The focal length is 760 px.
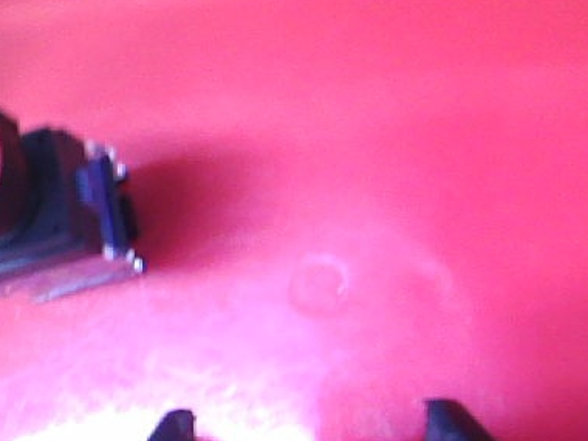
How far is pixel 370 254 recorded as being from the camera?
0.619 ft

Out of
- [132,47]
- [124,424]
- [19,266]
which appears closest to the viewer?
[19,266]

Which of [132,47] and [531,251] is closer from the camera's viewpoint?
[531,251]

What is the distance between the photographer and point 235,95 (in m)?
0.205

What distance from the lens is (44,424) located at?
0.632 feet

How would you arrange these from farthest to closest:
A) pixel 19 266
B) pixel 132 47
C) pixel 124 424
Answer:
pixel 132 47
pixel 124 424
pixel 19 266

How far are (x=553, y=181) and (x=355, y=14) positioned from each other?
0.222 feet

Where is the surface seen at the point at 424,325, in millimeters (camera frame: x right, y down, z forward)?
(32, 25, 182)

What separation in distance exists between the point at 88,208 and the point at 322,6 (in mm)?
83

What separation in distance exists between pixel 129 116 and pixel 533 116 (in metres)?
0.106

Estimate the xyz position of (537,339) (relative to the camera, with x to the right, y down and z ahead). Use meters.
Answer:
(0.057, 0.028, 0.177)

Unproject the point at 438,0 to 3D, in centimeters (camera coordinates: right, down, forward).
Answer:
(3.8, -5.7, 20.1)

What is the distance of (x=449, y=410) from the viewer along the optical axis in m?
0.111

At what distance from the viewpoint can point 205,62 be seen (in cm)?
20.9

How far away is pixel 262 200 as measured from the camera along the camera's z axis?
19.7 cm

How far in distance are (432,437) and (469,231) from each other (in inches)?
3.38

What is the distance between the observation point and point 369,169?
7.64 inches

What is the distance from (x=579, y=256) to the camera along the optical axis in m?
0.180

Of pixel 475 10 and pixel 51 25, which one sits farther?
pixel 51 25

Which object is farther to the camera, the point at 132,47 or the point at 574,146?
the point at 132,47

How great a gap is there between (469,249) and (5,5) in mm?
148

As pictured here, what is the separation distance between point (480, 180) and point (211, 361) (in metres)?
0.081

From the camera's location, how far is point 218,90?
206mm
